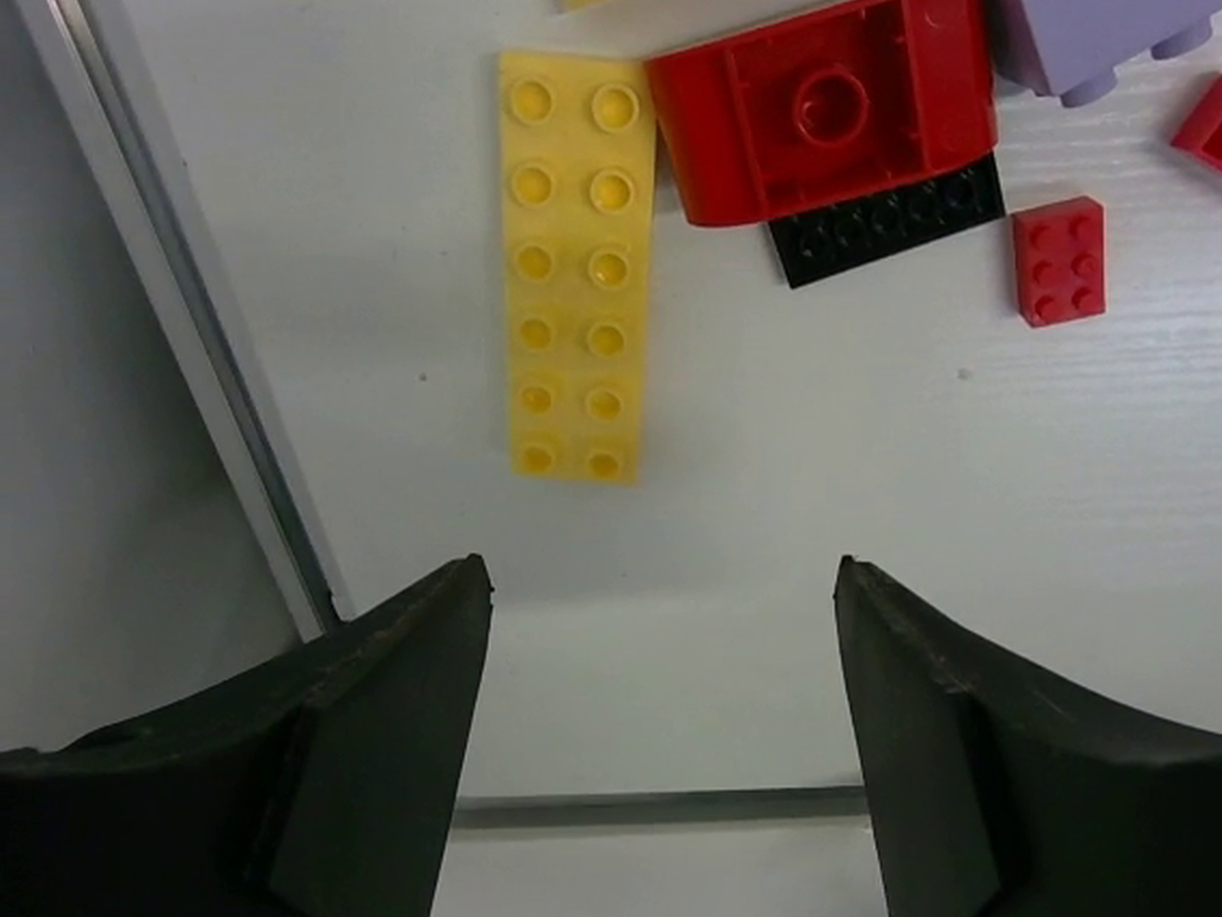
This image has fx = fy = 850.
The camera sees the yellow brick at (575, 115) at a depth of 167 millimetres.
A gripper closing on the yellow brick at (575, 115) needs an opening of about 30 millimetres.
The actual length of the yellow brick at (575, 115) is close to 93 millimetres.
